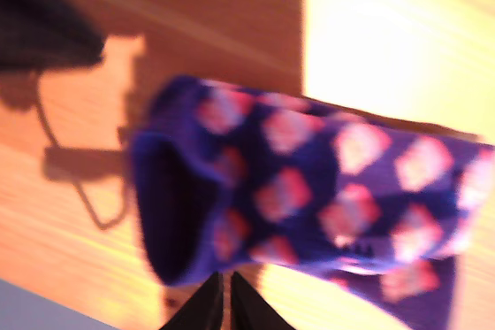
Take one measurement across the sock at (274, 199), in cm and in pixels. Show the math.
Actual size ~ 13.8 cm
Edge pixels: (133, 166), (465, 245)
Size in pixels = sqrt((465 - 133)**2 + (245 - 166)**2) = 341 px
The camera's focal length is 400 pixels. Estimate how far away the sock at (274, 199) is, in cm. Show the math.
Distance from the camera = focal length * actual size / size in pixels = 400 * 13.8 / 341 = 16.2 cm
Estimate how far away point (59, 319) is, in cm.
25.7
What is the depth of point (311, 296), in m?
0.222
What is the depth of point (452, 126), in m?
0.178
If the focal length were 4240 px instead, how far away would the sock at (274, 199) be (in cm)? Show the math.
Distance from the camera = focal length * actual size / size in pixels = 4240 * 13.8 / 341 = 171.6 cm
